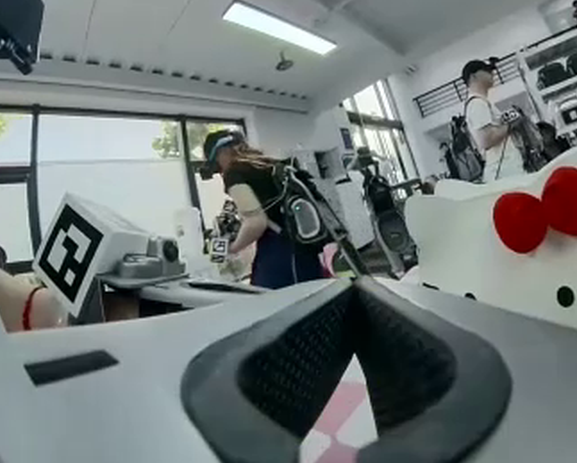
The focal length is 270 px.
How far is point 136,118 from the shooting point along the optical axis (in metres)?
3.05

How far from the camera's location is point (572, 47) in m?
1.28

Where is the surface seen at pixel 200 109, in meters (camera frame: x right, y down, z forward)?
(-1.224, -1.526, 3.367)

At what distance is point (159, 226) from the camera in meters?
3.25

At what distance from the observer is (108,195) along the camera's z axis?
2.89m

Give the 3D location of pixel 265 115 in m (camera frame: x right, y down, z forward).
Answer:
(-0.405, -1.705, 3.857)

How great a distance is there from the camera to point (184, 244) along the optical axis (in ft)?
9.21

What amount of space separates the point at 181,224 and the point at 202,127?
151.5 centimetres

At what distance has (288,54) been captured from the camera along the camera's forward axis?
112.35 inches

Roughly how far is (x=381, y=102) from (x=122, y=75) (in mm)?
4525

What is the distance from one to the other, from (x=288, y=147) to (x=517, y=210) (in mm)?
4109

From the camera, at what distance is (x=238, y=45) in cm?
253.1

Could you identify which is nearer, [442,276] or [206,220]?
[442,276]

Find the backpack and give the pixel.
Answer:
[465, 151]

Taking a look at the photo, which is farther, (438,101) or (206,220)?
(438,101)

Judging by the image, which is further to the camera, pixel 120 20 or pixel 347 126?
pixel 347 126

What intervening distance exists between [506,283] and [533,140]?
1.67m

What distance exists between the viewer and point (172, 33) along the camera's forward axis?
213.5 cm
